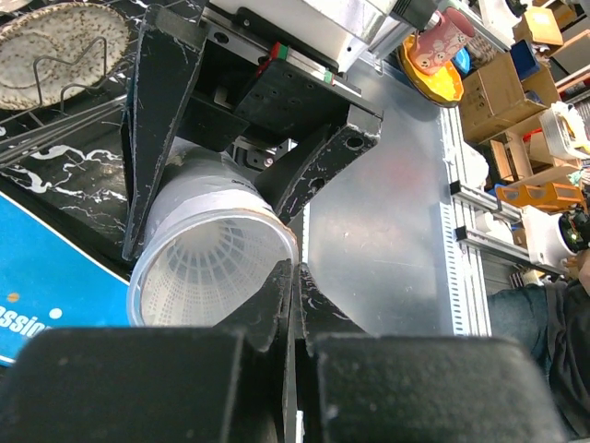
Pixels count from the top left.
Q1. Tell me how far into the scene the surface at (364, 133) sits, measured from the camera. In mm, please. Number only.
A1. 164

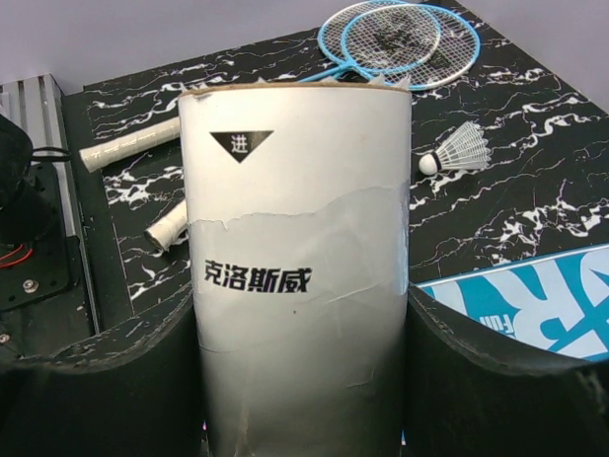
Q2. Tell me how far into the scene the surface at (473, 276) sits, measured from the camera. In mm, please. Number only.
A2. 397

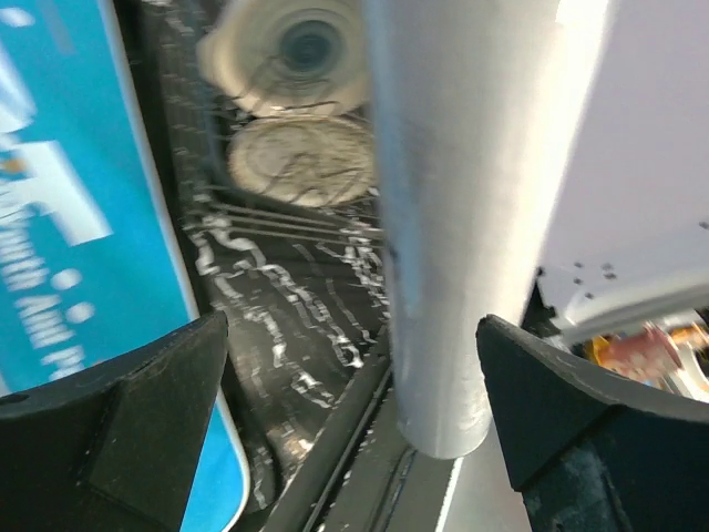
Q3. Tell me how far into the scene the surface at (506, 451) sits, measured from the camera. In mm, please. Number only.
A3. 121

